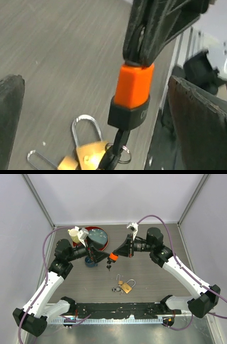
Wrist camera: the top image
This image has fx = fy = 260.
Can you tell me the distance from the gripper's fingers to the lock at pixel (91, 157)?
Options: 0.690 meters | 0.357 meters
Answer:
0.357 meters
